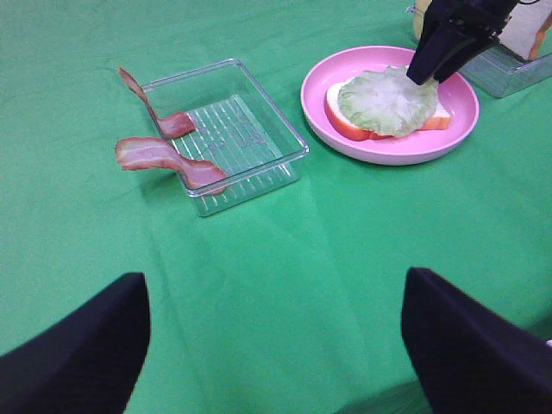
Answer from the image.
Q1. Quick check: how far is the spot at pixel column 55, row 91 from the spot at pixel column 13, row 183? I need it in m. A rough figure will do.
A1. 0.17 m

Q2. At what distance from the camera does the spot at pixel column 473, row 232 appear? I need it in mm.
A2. 424 mm

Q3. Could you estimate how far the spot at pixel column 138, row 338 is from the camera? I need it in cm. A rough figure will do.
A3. 11 cm

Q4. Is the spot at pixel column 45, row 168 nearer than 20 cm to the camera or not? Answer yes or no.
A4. no

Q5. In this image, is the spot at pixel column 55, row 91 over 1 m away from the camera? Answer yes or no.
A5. no

